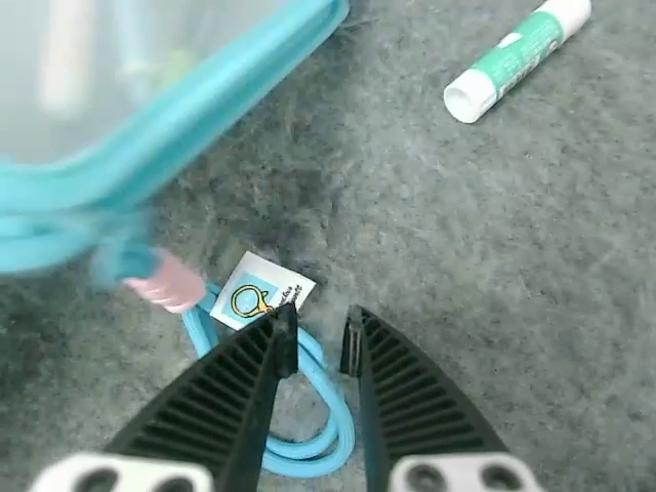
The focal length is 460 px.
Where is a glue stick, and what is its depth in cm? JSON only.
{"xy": [517, 56], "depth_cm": 20.7}
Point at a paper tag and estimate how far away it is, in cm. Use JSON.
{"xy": [261, 293], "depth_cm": 18.7}
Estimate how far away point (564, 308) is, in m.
0.193
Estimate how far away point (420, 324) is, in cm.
18.8
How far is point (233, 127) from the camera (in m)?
0.207
